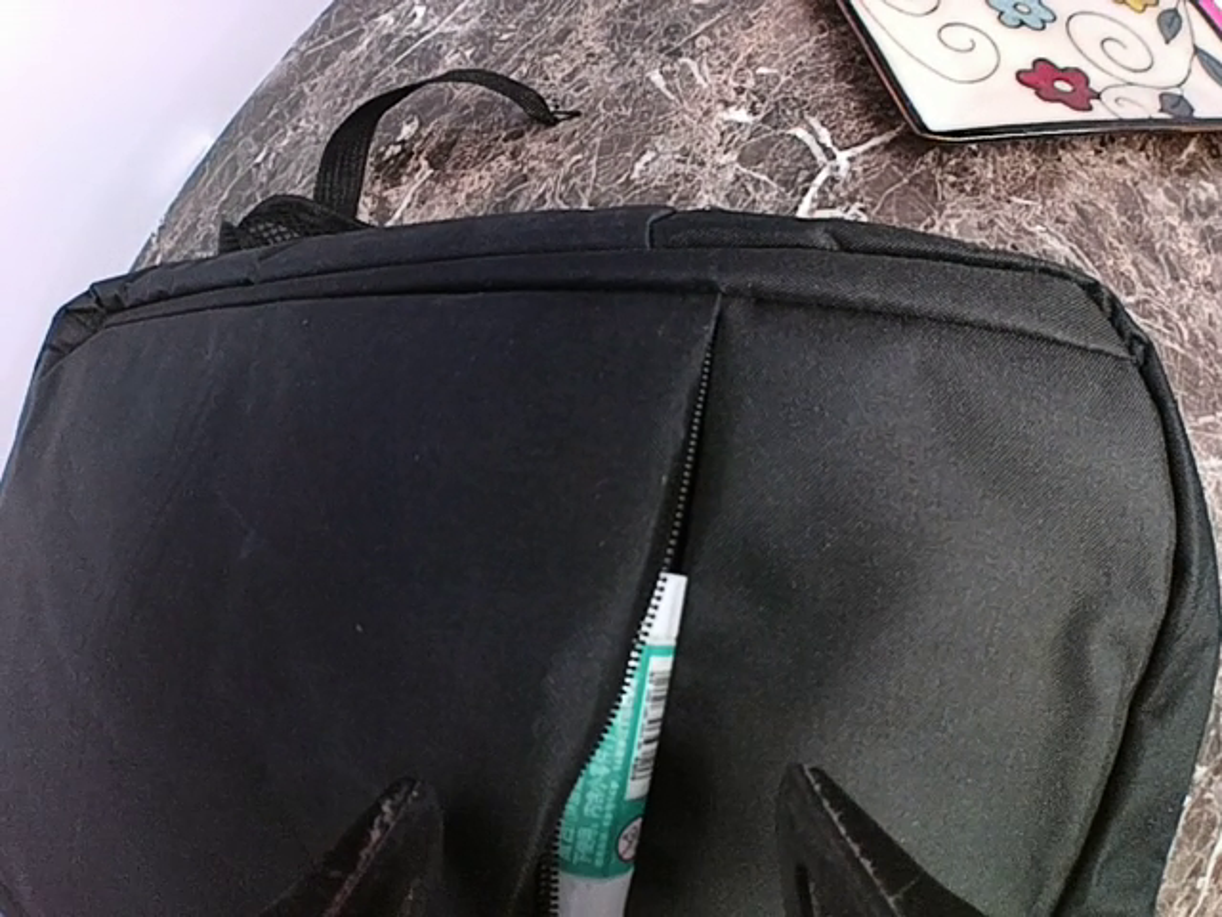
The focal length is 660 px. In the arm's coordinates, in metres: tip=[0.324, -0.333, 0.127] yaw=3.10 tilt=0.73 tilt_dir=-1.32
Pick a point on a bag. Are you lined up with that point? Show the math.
Bag: at (363, 501)
Spot straight below the gripper: (644, 773)
Error right in the image ~ -0.055 m
Error up in the image ~ 0.055 m
Image right, in the arm's axes = (cos(yaw), sin(yaw)) = (cos(3.10), sin(3.10)) = (-0.999, 0.042)
Image up, in the arm's axes = (-sin(yaw), cos(yaw)) = (-0.042, -0.999)
Move = error right * image right + error up * image up = -0.055 * (-0.999, 0.042) + 0.055 * (-0.042, -0.999) = (0.053, -0.057) m
Target = tip + move = (0.324, -0.333) + (0.053, -0.057) = (0.377, -0.390) m
Distance to move = sqrt(0.053**2 + (-0.057)**2) = 0.078 m
Lined up (within 0.02 m)? 0.078 >= 0.02, so no
